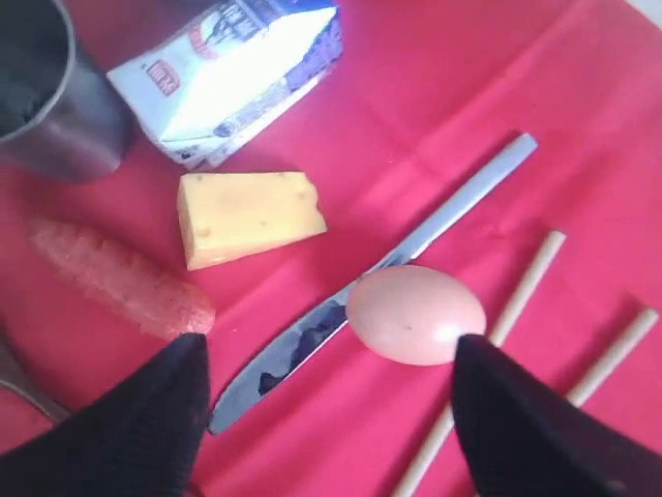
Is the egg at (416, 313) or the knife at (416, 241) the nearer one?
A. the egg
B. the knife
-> A. the egg
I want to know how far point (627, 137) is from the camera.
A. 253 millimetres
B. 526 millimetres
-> A. 253 millimetres
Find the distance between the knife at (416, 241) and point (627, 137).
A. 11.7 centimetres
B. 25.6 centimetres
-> A. 11.7 centimetres
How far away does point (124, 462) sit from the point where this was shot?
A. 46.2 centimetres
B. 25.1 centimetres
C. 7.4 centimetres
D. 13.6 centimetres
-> C. 7.4 centimetres
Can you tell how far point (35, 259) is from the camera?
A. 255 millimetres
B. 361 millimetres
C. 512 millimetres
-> A. 255 millimetres
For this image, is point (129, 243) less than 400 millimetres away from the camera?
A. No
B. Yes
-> B. Yes
